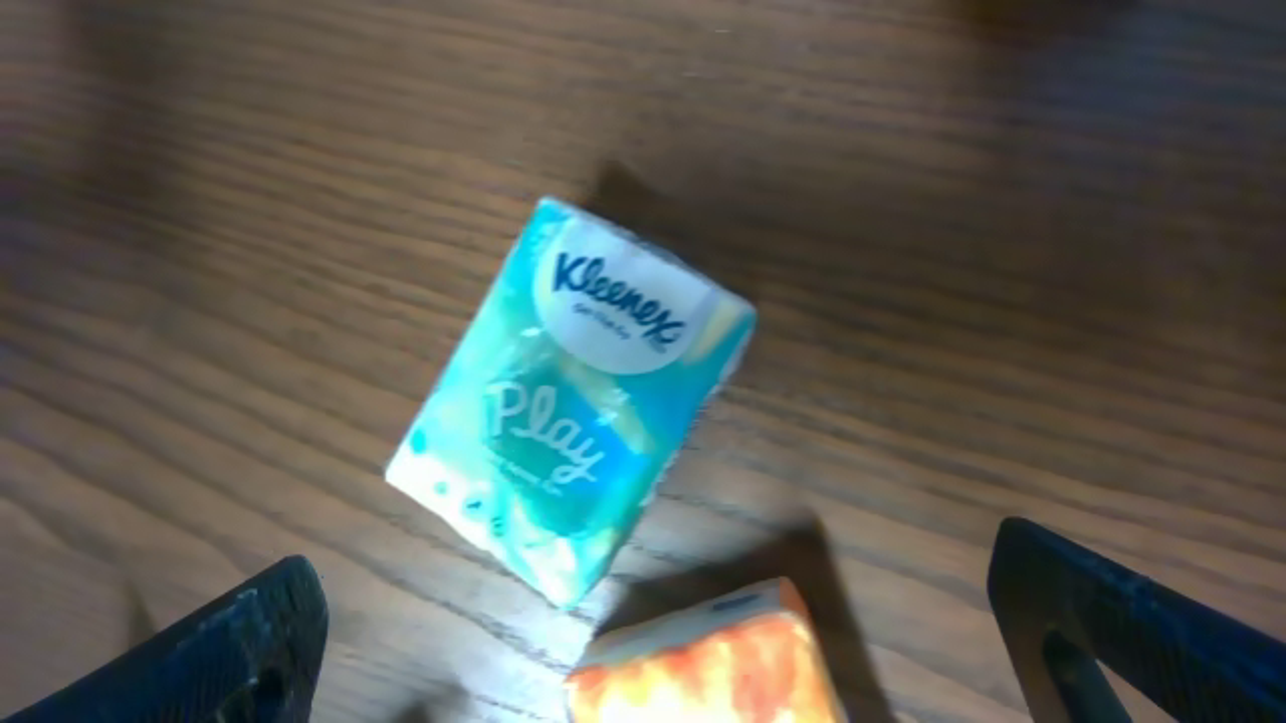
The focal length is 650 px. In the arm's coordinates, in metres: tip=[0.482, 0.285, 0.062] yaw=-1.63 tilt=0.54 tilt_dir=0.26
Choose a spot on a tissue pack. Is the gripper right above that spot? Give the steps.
Tissue pack: pixel (575, 420)
Where the gripper would land: (685, 525)
Offset right in the picture ≈ -0.019 m
Offset up in the picture ≈ 0.026 m
Picture right, in the arm's axes = (cos(yaw), sin(yaw)) = (cos(-1.63), sin(-1.63)) = (-0.059, -0.998)
Picture up, in the arm's axes = (-sin(yaw), cos(yaw)) = (0.998, -0.059)
Move = offset right · picture right + offset up · picture up = -0.019 · (-0.059, -0.998) + 0.026 · (0.998, -0.059) = (0.027, 0.017) m
Goal = tip + move = (0.482, 0.285) + (0.027, 0.017) = (0.509, 0.302) m
Distance to move = √(0.027² + 0.017²) = 0.032 m
Lined up (within 0.02 m)? 0.032 ≥ 0.02, so no
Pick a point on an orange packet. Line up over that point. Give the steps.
Orange packet: pixel (714, 653)
Where the gripper would land: (685, 525)
Offset right in the picture ≈ 0.008 m
Offset up in the picture ≈ -0.020 m
Picture right, in the arm's axes = (cos(yaw), sin(yaw)) = (cos(-1.63), sin(-1.63)) = (-0.059, -0.998)
Picture up, in the arm's axes = (-sin(yaw), cos(yaw)) = (0.998, -0.059)
Move = offset right · picture right + offset up · picture up = 0.008 · (-0.059, -0.998) + (-0.020) · (0.998, -0.059) = (-0.020, -0.007) m
Goal = tip + move = (0.482, 0.285) + (-0.020, -0.007) = (0.462, 0.278) m
Distance to move = √((-0.020)² + (-0.007)²) = 0.021 m
Lined up before moving (within 0.02 m)? 0.021 ≥ 0.02, so no
